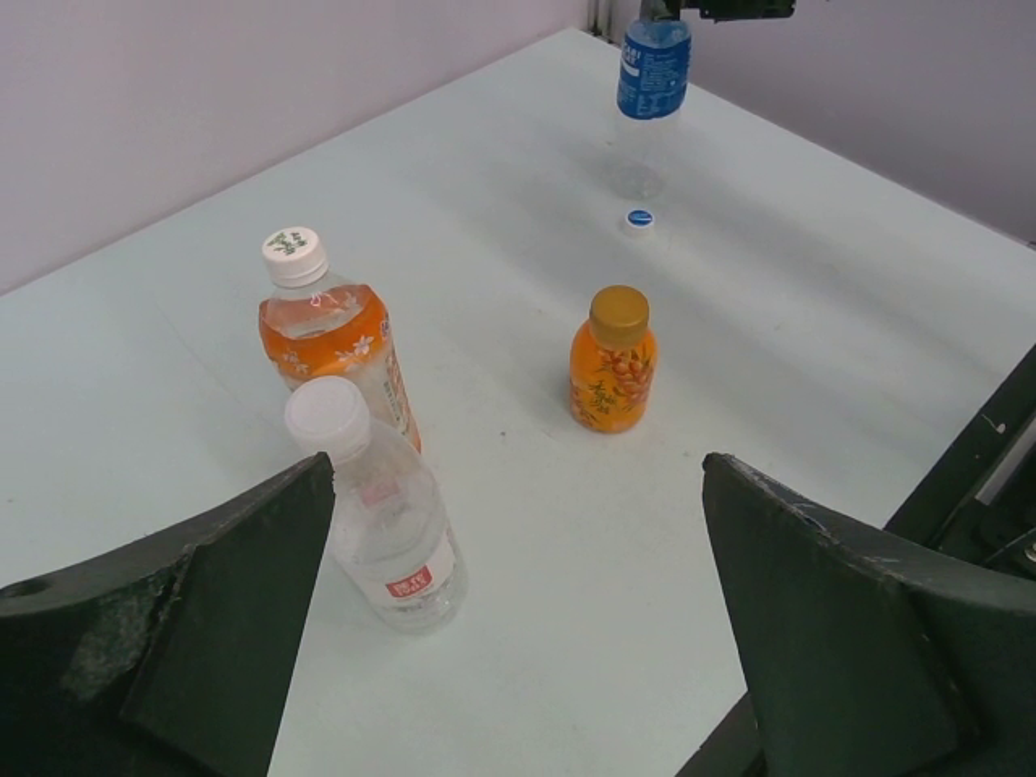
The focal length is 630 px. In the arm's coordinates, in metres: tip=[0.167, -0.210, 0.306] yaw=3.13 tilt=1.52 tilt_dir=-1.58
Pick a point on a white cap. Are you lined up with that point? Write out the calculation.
White cap: at (293, 251)
Where the gripper would land if lowered vertically: (532, 708)
Error right in the picture: about -0.113 m
Error up in the picture: about 0.169 m
Picture right, in the arm's axes = (cos(yaw), sin(yaw)) = (cos(3.13), sin(3.13)) = (-1.000, 0.012)
Picture up, in the arm's axes = (-sin(yaw), cos(yaw)) = (-0.012, -1.000)
Move = error right * picture right + error up * picture up = -0.113 * (-1.000, 0.012) + 0.169 * (-0.012, -1.000) = (0.111, -0.170) m
New position = tip + move = (0.167, -0.210) + (0.111, -0.170) = (0.278, -0.380) m
Distance to move = sqrt(0.111^2 + (-0.170)^2) = 0.203 m
Lined up (within 0.02 m)? 0.203 >= 0.02, so no
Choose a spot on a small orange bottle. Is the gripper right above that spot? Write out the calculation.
Small orange bottle: at (612, 363)
Where the gripper would land if lowered vertically: (532, 708)
Error right in the picture: about 0.060 m
Error up in the picture: about 0.203 m
Picture right, in the arm's axes = (cos(yaw), sin(yaw)) = (cos(3.13), sin(3.13)) = (-1.000, 0.012)
Picture up, in the arm's axes = (-sin(yaw), cos(yaw)) = (-0.012, -1.000)
Move = error right * picture right + error up * picture up = 0.060 * (-1.000, 0.012) + 0.203 * (-0.012, -1.000) = (-0.062, -0.202) m
New position = tip + move = (0.167, -0.210) + (-0.062, -0.202) = (0.105, -0.412) m
Distance to move = sqrt((-0.062)^2 + (-0.202)^2) = 0.211 m
Lined up (within 0.02 m)? 0.211 >= 0.02, so no
